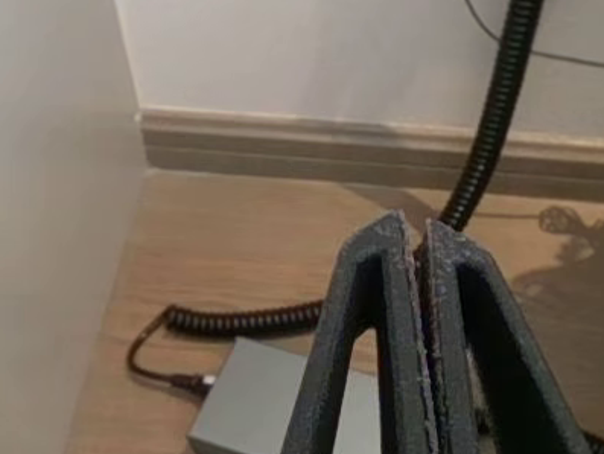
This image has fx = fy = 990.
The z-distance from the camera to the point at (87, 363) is 0.863m.
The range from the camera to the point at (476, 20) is 0.828m.
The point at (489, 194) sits 0.970m from the camera.
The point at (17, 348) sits 0.709m from the camera.
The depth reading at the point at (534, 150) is 0.924m.
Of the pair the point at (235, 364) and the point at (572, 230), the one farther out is the point at (572, 230).
